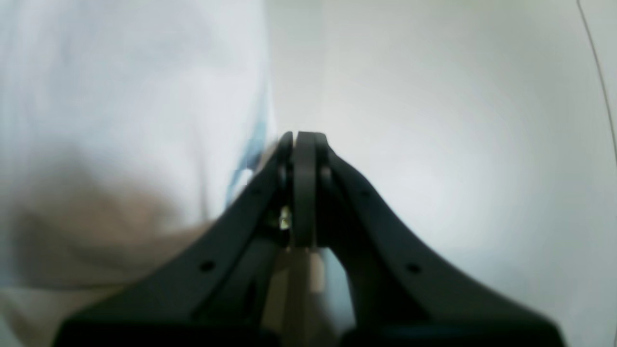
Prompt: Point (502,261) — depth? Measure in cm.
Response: 12.5 centimetres

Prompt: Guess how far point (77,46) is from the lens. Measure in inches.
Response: 4.7 inches

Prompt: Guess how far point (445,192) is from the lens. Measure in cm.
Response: 12.6 centimetres

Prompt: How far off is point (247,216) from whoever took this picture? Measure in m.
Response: 0.072 metres

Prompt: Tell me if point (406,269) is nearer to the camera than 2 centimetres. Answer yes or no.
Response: no

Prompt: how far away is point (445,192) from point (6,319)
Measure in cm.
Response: 20.4 centimetres

